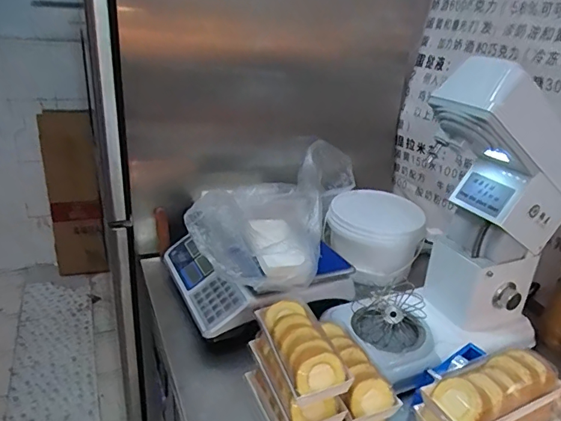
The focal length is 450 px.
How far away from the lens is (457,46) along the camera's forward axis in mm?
1105

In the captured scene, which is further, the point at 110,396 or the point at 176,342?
the point at 110,396

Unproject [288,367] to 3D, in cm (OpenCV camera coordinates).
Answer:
(1.2, 21.7, 62.3)

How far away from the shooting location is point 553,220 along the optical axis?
830 mm

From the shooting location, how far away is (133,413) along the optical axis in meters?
1.351

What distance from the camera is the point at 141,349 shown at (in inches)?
49.80

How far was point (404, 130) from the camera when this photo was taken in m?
1.272

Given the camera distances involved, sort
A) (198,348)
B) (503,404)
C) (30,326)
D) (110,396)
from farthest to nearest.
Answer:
(30,326) → (110,396) → (198,348) → (503,404)

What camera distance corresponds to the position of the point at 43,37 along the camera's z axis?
183.8cm

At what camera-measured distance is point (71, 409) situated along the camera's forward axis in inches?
64.20

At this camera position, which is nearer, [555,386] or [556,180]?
[555,386]

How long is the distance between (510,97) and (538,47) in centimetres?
38.6

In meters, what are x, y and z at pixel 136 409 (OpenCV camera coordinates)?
(-0.427, 0.591, 1.348)

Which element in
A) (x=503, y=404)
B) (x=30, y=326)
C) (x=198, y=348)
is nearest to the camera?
(x=503, y=404)

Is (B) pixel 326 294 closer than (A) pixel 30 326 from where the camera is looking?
Yes

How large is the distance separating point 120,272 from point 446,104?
88.0cm

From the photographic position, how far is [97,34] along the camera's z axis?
0.944 metres

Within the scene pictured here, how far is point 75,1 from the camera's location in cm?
160.2

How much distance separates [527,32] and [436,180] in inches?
16.56

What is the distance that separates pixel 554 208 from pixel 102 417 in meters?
1.541

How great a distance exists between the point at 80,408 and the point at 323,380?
1.386m

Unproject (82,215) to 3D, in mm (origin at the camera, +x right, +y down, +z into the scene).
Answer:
(-963, 22, 2212)

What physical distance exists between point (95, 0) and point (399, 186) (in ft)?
3.027
